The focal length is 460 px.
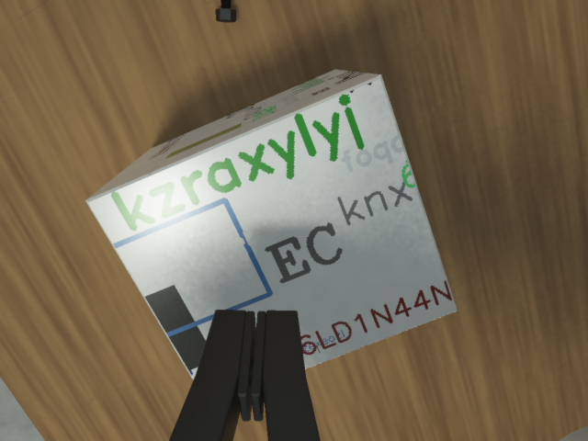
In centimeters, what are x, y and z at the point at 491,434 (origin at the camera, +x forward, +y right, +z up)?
(29.8, 12.9, -13.9)

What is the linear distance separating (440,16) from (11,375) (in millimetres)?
296

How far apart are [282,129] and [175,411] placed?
21.0 cm

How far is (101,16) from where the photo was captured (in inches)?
7.95

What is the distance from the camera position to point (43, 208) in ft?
0.75

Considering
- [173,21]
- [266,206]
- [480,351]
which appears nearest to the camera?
[266,206]

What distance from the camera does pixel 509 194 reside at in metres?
0.24

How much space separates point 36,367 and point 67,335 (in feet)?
0.09

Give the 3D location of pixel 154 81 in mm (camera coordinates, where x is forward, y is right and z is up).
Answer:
(212, -65, 65)

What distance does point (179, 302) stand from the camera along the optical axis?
0.499 feet

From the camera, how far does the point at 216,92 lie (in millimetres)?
216

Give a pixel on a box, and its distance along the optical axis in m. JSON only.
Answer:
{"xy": [282, 221], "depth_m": 0.145}

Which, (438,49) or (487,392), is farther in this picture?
(487,392)

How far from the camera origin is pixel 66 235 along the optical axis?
23.4 cm

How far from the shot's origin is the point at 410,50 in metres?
0.21

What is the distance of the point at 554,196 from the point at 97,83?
0.782ft

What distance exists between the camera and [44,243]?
0.23 meters

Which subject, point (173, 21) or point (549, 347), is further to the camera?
point (549, 347)
